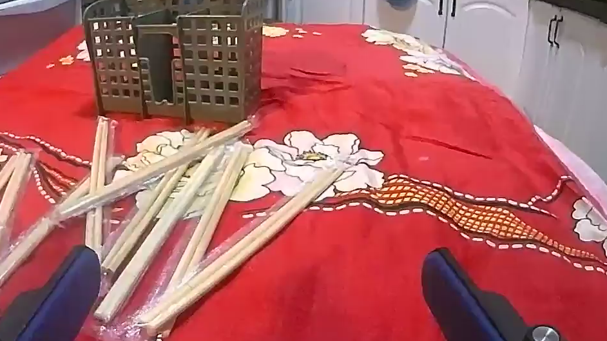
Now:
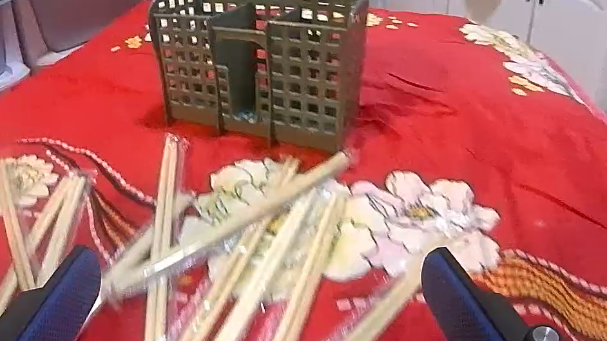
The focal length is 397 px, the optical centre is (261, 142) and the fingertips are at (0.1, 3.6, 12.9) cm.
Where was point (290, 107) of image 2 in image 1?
[200, 87]
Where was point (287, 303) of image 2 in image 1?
[200, 217]
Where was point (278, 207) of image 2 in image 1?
[192, 157]
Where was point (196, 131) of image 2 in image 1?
[124, 116]
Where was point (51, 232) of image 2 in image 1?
[4, 189]
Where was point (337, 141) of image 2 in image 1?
[241, 112]
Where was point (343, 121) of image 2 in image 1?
[245, 95]
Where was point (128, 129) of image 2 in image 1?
[66, 119]
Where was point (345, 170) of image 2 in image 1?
[248, 132]
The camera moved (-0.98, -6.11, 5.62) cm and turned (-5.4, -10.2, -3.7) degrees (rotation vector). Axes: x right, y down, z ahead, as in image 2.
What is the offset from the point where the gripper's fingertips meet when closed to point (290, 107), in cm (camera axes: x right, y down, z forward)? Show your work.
In image 1: (200, 87)
Lens distortion: small
Without the rotation = (200, 87) rotated by (5.4, 10.2, 3.7) degrees = (276, 47)
Disparity in y = 47 - 107 = -60 px
Pixels from centre = 47 - 142 = -95 px
Depth = (focal length × move down - pixels from centre × move ahead) / disparity = (397 × (-6.11) - (-95) × 5.62) / (-60) = (-2425.67 - (-533.9)) / (-60) = -1891.77 / (-60) = 31.5 cm
Right of the camera = (x - centre x) × depth / focal length = (290 - 261) × 31.5 / 397 = 2.3 cm
Down from the camera = (y - centre y) × depth / focal length = (107 - 142) × 31.5 / 397 = -2.8 cm
Offset = (right, down, depth) - fingertips = (2.3, -2.8, 31.5) - (0.1, 3.6, 12.9) = (2.2, -6.4, 18.6) cm
Would the fingertips close on that exact spot? no
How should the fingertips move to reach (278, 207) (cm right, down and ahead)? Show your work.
In image 1: (192, 157)
Lens distortion: small
Without the rotation = (192, 157) rotated by (5.4, 10.2, 3.7) degrees = (264, 117)
Disparity in y = 117 - 207 = -90 px
Pixels from centre = 117 - 142 = -25 px
Depth = (focal length × move down - pixels from centre × move ahead) / disparity = (397 × (-6.11) - (-25) × 5.62) / (-90) = (-2425.67 - (-140.5)) / (-90) = -2285.17 / (-90) = 25.4 cm
Right of the camera = (x - centre x) × depth / focal length = (278 - 261) × 25.4 / 397 = 1.1 cm
Down from the camera = (y - centre y) × depth / focal length = (207 - 142) × 25.4 / 397 = 4.2 cm
Offset = (right, down, depth) - fingertips = (1.1, 4.2, 25.4) - (0.1, 3.6, 12.9) = (1.0, 0.6, 12.5) cm
Would the fingertips close on that exact spot? no
